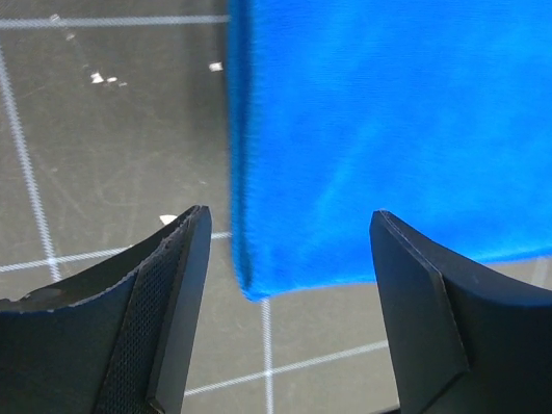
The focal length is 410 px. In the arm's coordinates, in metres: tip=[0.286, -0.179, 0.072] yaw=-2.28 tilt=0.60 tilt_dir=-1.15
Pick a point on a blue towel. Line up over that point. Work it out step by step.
Blue towel: at (447, 91)
Going straight down, the gripper lands at: (260, 169)
Gap right in the picture ≈ 0.100 m
Gap up in the picture ≈ 0.033 m
Picture right, in the arm's axes = (cos(yaw), sin(yaw)) = (cos(-2.28), sin(-2.28)) = (-0.651, -0.759)
Picture up, in the arm's axes = (-sin(yaw), cos(yaw)) = (0.759, -0.651)
Move = gap right * picture right + gap up * picture up = 0.100 * (-0.651, -0.759) + 0.033 * (0.759, -0.651) = (-0.040, -0.097) m
Goal = tip + move = (0.286, -0.179) + (-0.040, -0.097) = (0.246, -0.276) m
Length of the move = sqrt((-0.040)^2 + (-0.097)^2) = 0.105 m
Lined up already (within 0.02 m)? 0.105 >= 0.02, so no
